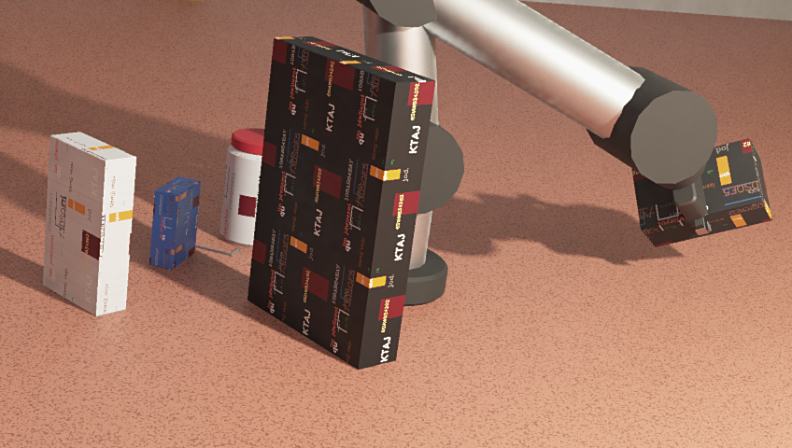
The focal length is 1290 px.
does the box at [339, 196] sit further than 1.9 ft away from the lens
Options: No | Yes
Yes
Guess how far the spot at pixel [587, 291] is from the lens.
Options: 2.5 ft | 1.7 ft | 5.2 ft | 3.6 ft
5.2 ft
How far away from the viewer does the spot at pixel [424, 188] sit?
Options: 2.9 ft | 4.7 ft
4.7 ft
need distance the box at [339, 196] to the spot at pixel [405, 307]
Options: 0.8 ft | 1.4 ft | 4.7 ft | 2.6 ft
0.8 ft
